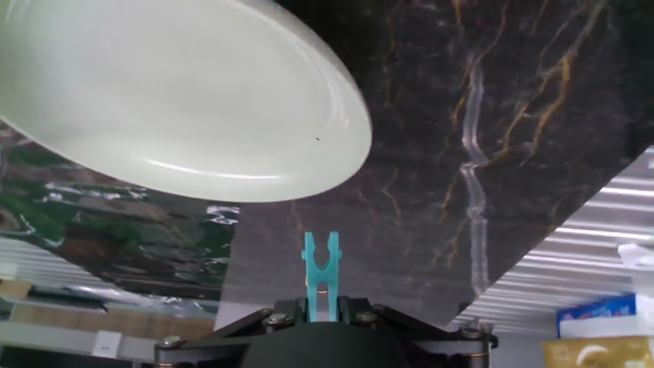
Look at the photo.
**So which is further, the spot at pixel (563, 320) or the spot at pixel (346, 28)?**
the spot at pixel (563, 320)

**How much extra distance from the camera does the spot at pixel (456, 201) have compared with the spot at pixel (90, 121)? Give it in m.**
around 0.078 m

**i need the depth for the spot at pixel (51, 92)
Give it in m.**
around 0.259 m

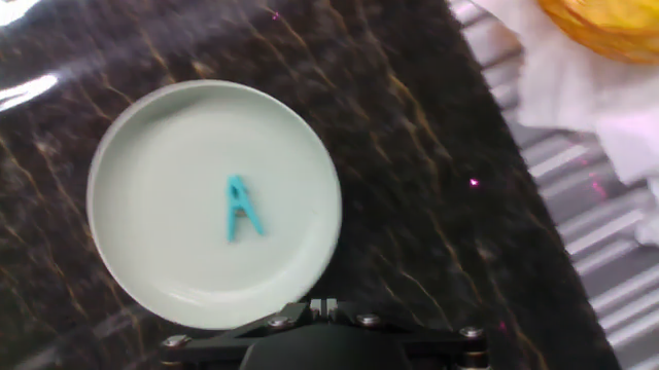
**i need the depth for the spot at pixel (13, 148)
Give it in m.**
around 0.384 m

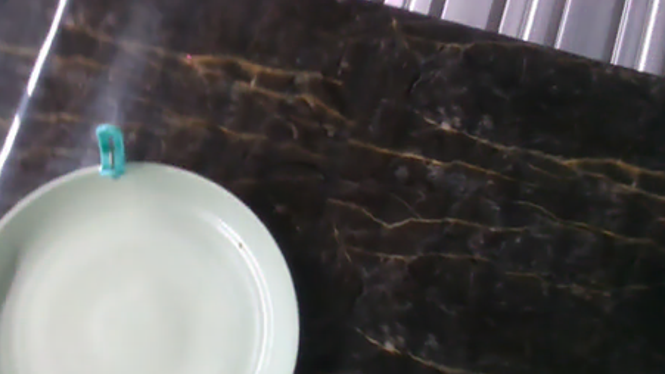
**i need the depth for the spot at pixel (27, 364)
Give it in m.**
around 0.403 m

